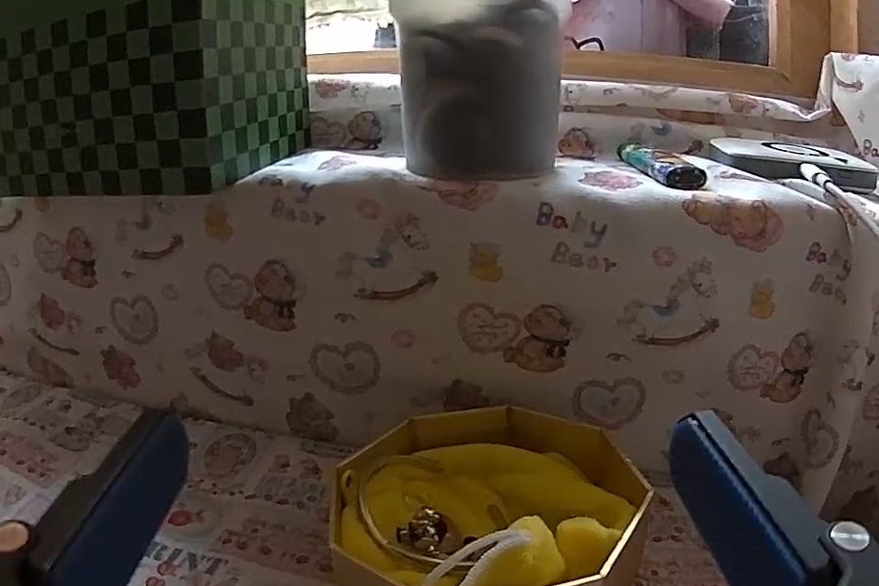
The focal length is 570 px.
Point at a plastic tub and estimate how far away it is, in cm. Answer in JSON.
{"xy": [479, 21], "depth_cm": 24.0}
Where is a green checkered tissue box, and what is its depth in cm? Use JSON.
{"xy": [137, 59], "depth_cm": 22.7}
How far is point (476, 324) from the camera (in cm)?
26.5
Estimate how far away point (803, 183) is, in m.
0.235
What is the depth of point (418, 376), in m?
0.277
